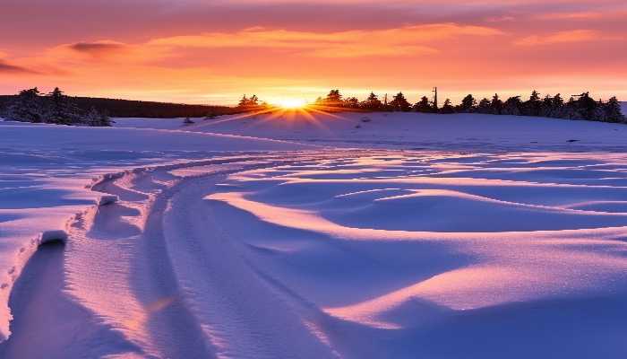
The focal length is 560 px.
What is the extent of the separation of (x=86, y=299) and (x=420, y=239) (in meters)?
2.21

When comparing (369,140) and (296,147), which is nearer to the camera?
(296,147)

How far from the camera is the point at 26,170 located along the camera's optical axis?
9383 mm

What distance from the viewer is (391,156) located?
47.7ft

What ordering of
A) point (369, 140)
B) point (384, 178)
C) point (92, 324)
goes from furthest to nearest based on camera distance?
point (369, 140), point (384, 178), point (92, 324)

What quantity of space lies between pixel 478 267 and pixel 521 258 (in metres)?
0.32

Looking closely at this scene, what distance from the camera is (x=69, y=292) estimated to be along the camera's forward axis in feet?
10.5

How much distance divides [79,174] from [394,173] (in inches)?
205

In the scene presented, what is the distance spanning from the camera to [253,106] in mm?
60594

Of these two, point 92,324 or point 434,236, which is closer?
point 92,324

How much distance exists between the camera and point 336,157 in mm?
14469

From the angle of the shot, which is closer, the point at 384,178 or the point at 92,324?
the point at 92,324

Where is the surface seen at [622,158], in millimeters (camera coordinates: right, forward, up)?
(6976, 12711, 476)

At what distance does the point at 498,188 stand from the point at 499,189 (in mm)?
122

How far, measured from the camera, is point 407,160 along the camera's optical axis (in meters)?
13.0

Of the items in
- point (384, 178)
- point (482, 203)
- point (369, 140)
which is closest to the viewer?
point (482, 203)

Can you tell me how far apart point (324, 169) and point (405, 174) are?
6.53ft

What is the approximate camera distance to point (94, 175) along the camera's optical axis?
9062mm

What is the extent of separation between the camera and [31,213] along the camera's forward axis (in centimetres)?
505

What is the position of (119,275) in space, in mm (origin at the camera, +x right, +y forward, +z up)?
(-1237, 3588, -614)

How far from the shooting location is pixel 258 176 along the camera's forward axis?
972 centimetres

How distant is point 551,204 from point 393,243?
7.42 ft

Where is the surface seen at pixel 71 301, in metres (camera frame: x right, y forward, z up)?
(-1.31, 3.03, -0.65)
